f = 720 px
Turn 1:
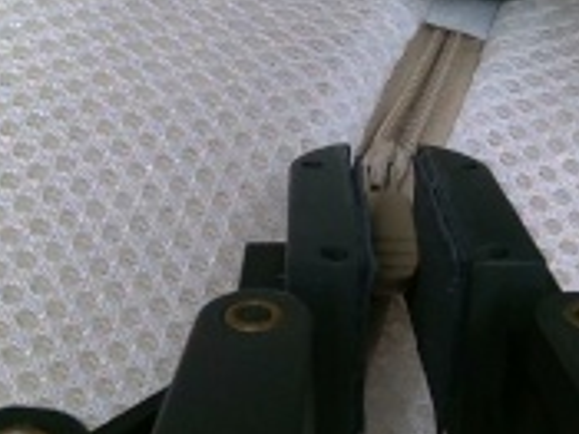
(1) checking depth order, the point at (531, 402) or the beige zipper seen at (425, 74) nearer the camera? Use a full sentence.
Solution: In the comparison between the point at (531, 402) and the beige zipper seen at (425, 74), the closer to the camera is the point at (531, 402).
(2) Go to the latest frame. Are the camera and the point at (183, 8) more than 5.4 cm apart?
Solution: Yes
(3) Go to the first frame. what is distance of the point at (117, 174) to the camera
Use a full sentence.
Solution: The estimated depth of the point at (117, 174) from the camera is 12.1 cm.
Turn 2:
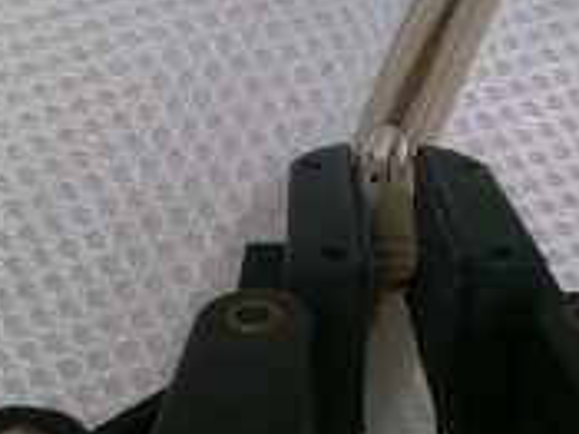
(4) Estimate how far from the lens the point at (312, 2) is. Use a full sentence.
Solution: By my estimate, the point at (312, 2) is 12.0 cm from the camera.
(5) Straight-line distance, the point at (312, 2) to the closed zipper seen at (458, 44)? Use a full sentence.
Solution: The distance of the point at (312, 2) from the closed zipper seen at (458, 44) is about 2.5 cm.
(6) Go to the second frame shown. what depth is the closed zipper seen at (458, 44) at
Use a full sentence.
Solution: The depth of the closed zipper seen at (458, 44) is 11.5 cm.
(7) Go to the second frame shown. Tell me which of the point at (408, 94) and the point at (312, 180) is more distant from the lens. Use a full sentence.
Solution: Of the point at (408, 94) and the point at (312, 180), the one farther from the camera is the point at (408, 94).
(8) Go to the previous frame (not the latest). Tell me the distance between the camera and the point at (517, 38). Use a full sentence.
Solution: The photo places the point at (517, 38) at a depth of 12.7 cm.
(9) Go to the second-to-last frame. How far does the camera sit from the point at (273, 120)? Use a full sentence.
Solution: The estimated depth of the point at (273, 120) from the camera is 12.4 cm.
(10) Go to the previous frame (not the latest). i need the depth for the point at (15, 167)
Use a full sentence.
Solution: The point at (15, 167) has a depth from the camera of 12.1 cm.
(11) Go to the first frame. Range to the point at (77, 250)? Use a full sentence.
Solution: From where the picture was taken, the point at (77, 250) is about 11.7 cm away.
